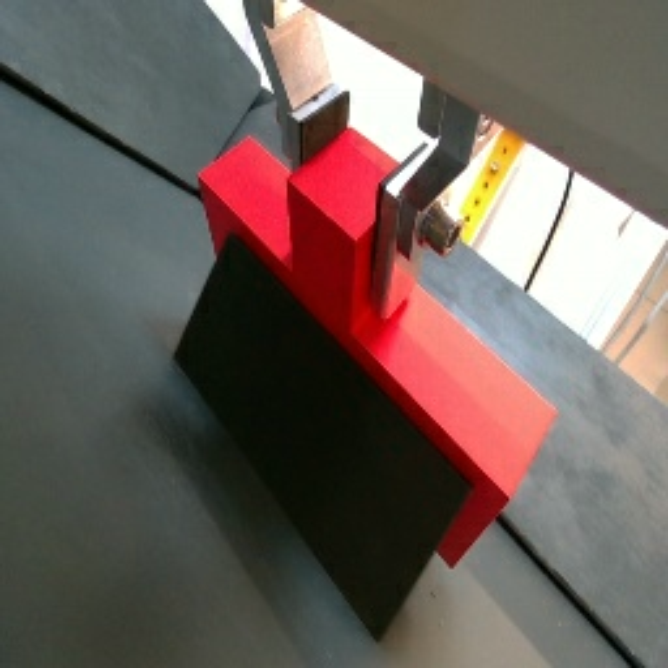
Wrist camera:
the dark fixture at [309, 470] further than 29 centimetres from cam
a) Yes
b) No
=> b) No
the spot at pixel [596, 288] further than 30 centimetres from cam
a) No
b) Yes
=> b) Yes
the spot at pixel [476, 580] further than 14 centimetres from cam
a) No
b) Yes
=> b) Yes
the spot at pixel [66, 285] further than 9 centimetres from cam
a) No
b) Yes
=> b) Yes
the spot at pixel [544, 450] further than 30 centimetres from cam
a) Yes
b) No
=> a) Yes
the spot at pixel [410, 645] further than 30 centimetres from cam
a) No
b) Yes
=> a) No
